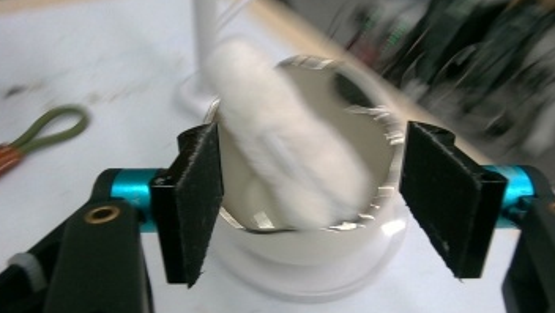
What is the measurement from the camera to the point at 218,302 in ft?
0.744

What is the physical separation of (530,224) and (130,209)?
0.280 ft

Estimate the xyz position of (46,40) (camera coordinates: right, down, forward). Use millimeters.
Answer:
(-258, -130, 391)

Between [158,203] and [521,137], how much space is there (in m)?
1.659

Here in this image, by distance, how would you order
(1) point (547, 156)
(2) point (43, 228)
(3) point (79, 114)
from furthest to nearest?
(1) point (547, 156) → (3) point (79, 114) → (2) point (43, 228)

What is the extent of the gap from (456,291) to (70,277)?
26.8 cm

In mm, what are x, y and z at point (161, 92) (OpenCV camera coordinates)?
(-119, -66, 357)

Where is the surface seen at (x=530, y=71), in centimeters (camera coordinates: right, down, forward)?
(121.6, -40.9, 161.8)

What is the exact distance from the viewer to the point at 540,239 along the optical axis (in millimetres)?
64

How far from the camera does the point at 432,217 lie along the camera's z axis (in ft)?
0.302

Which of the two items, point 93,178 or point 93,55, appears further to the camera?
point 93,55

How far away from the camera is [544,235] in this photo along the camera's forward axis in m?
0.063

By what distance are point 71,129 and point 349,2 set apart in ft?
7.036

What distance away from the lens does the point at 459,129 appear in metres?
1.369

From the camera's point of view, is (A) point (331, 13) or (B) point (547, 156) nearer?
(B) point (547, 156)

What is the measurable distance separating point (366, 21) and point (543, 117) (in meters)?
0.914

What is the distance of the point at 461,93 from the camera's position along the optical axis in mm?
1523

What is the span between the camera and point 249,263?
9.20 inches

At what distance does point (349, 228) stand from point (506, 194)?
0.102m

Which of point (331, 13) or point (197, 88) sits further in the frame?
point (331, 13)

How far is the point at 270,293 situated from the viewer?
233mm

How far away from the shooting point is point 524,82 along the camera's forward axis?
1.621 m

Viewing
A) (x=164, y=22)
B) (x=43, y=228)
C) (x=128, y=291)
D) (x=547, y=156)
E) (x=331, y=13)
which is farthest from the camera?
(x=331, y=13)
